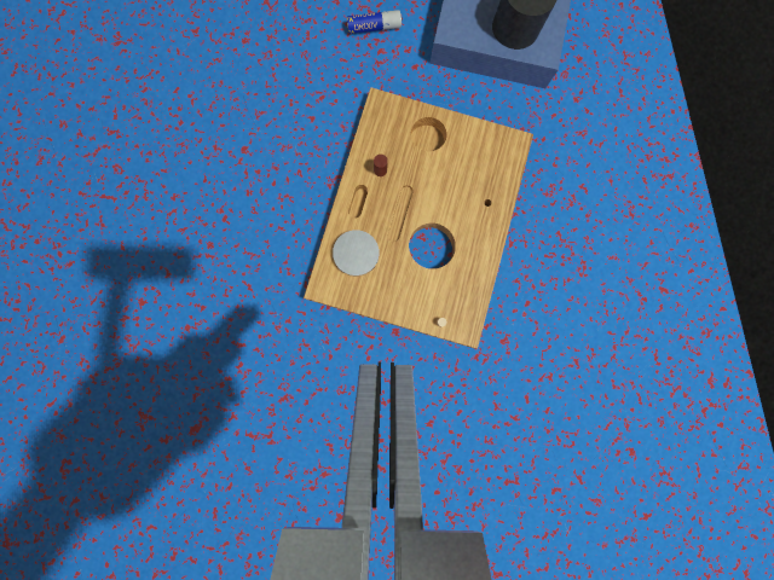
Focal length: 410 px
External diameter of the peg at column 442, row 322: 0.3 inches
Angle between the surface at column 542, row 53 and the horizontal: 0°
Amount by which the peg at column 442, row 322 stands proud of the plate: 0.3 inches
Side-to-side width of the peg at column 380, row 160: 0.5 inches
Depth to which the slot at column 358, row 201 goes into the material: 0.4 inches
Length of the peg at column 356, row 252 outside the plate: 0.3 inches
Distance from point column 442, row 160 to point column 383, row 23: 5.7 inches
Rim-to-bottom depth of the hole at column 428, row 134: 0.6 inches
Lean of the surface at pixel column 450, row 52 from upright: 1°
